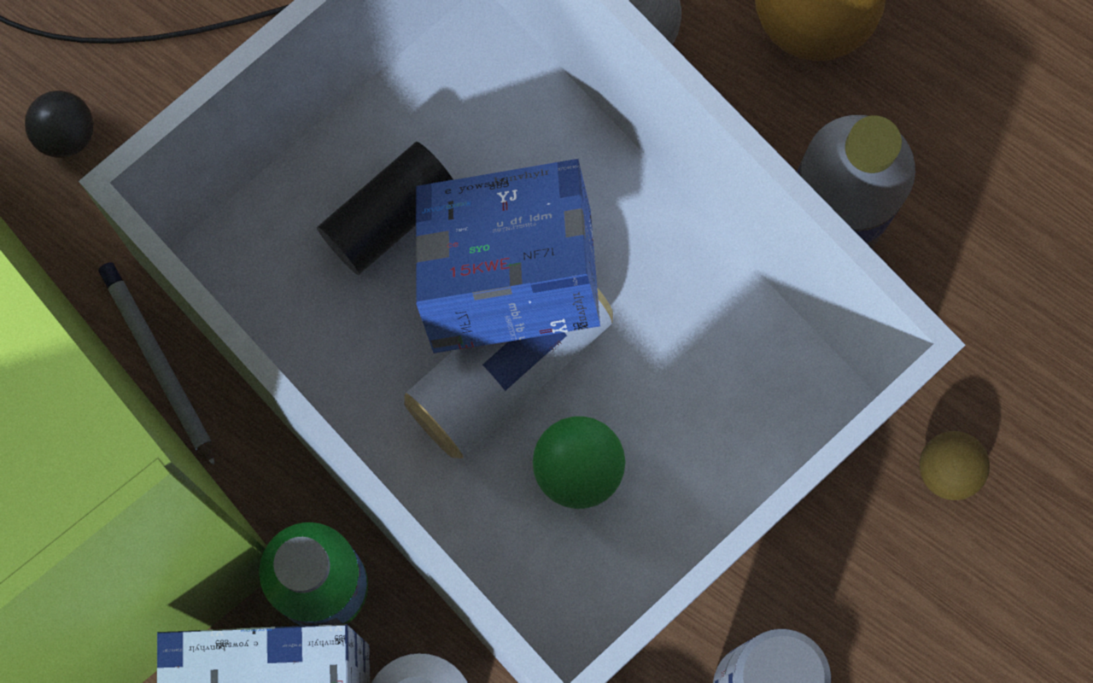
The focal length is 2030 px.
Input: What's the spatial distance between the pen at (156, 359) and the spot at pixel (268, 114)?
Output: Approximately 0.17 metres
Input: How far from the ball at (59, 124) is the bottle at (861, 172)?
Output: Approximately 0.50 metres
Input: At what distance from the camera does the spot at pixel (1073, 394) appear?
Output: Approximately 1.29 metres
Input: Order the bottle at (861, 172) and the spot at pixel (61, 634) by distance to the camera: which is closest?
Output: The spot at pixel (61, 634)
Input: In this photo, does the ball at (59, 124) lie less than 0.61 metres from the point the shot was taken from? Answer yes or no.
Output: No
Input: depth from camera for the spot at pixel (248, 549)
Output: Approximately 1.12 metres
